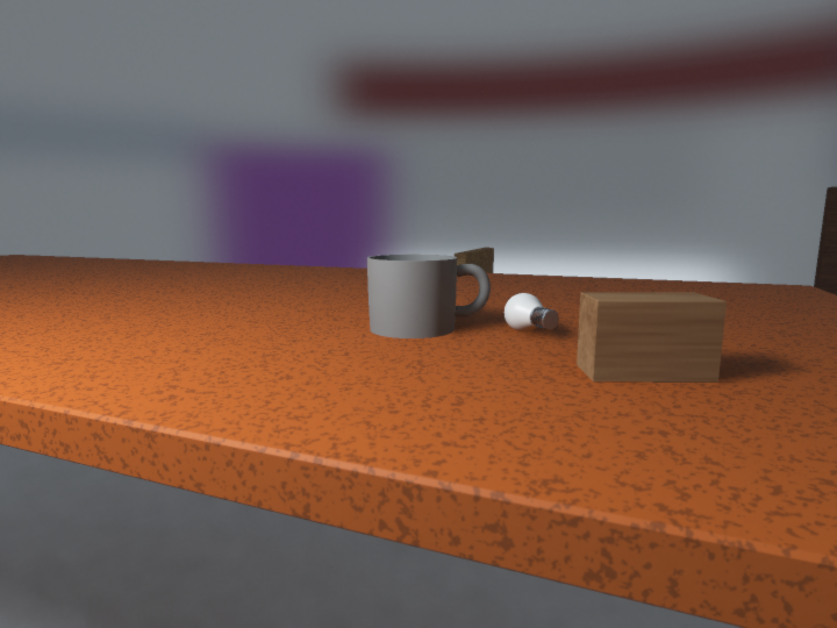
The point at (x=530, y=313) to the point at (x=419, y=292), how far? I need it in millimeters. 93
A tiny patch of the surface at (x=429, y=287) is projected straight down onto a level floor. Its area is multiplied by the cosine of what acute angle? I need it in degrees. 89
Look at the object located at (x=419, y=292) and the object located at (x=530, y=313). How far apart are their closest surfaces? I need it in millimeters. 16
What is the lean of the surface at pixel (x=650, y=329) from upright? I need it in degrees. 0
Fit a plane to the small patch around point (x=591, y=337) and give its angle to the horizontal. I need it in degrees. 90
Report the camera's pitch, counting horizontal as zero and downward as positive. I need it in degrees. 10
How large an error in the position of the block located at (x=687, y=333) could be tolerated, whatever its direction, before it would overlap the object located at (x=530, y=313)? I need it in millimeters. 70
